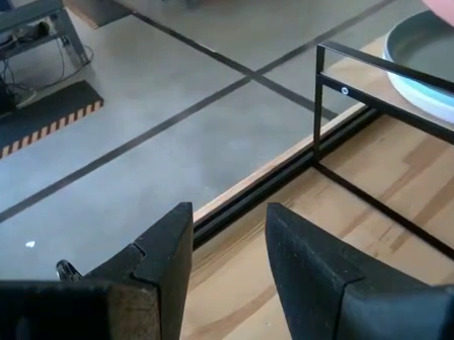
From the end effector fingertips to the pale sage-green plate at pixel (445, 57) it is 32 cm.
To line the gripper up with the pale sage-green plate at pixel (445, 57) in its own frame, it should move 22 cm to the right and 4 cm up.
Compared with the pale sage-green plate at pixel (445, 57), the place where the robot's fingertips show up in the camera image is lower.
